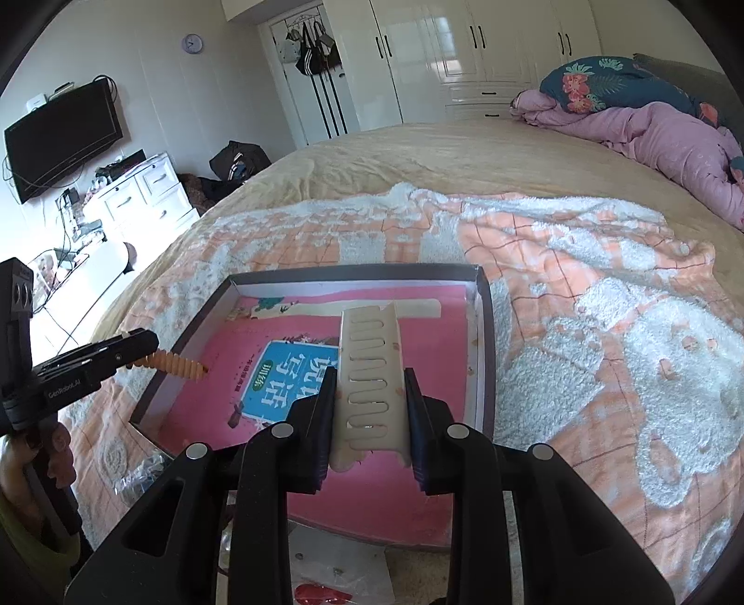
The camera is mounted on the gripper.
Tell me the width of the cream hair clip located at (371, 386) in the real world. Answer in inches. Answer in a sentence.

The cream hair clip located at (371, 386) is approximately 1.0 in in width.

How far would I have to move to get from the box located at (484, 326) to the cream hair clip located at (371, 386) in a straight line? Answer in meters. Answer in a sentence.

Taking depth into account, the box located at (484, 326) and the cream hair clip located at (371, 386) are 0.145 m apart.

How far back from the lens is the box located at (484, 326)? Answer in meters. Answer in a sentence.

In camera coordinates, the box located at (484, 326) has a depth of 0.215 m.

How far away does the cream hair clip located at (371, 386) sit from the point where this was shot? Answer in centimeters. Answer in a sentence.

In camera coordinates, the cream hair clip located at (371, 386) has a depth of 10.3 cm.

